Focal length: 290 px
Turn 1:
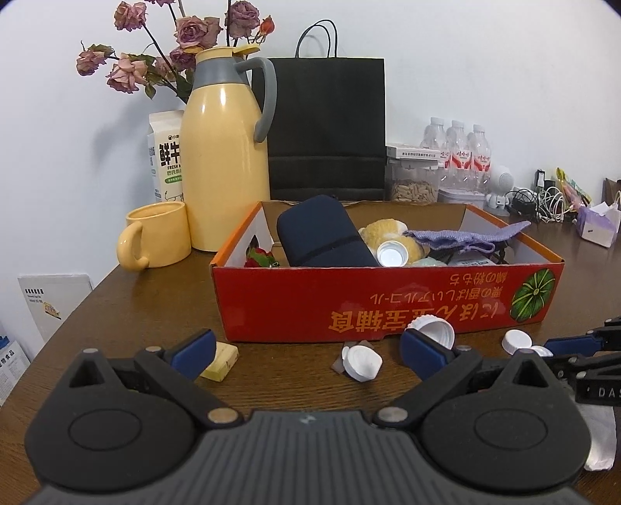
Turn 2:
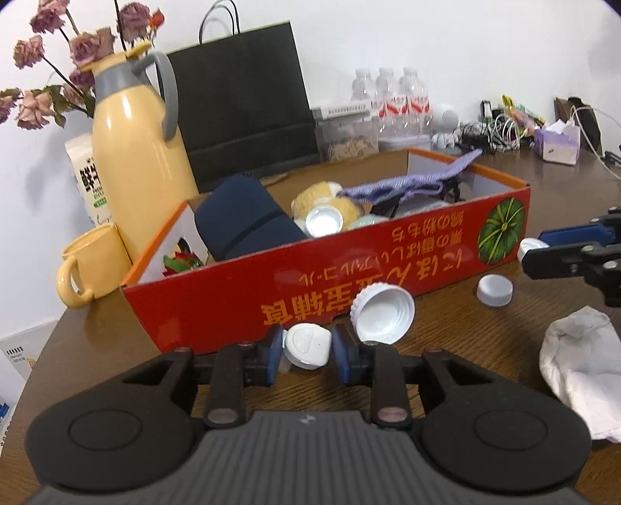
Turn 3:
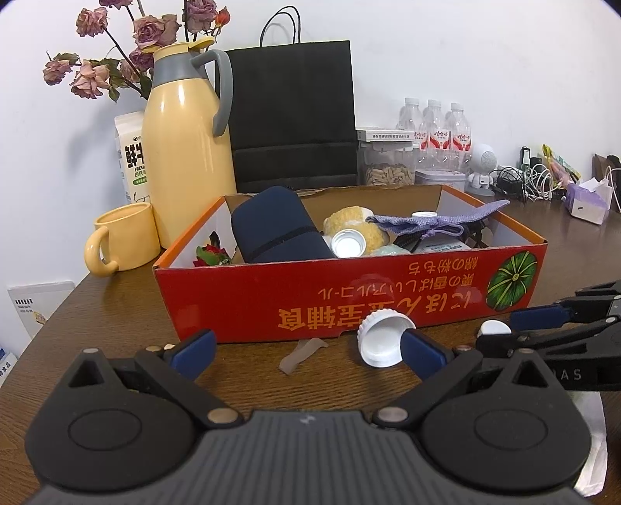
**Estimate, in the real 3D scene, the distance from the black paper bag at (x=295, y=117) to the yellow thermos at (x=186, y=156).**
It's about 225 millimetres.

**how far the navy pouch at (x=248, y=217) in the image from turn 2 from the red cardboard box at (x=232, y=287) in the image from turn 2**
roughly 74 millimetres

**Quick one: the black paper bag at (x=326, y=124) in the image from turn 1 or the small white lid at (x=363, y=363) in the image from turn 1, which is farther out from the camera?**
The black paper bag, it's more distant.

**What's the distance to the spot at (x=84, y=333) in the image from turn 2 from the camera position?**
I'd estimate 255 millimetres.

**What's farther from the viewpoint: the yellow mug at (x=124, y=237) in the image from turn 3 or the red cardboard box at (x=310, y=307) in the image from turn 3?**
I'd go with the yellow mug.

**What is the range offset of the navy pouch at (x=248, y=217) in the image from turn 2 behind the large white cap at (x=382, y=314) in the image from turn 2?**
Just about 48 millimetres.

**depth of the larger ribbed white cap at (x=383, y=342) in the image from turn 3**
Looks like 192 millimetres.

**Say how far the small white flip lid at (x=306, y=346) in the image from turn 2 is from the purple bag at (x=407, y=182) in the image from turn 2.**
Close to 142 millimetres.

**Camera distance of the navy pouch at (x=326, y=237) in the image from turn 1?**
The camera is 266 millimetres from the navy pouch at (x=326, y=237) in the image from turn 1.

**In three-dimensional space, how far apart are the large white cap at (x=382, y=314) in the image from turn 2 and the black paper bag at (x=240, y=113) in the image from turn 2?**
Roughly 432 millimetres in a straight line.

